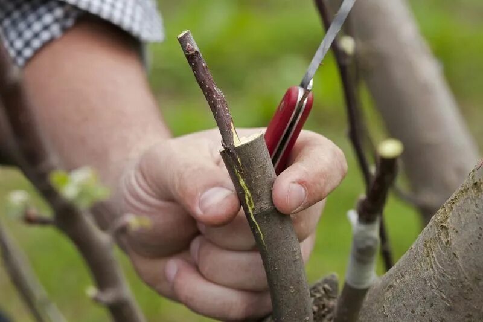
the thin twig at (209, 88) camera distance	472 millimeters
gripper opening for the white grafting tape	14 millimeters
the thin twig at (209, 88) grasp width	7 millimeters
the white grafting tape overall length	43 millimeters
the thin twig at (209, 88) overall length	56 millimeters
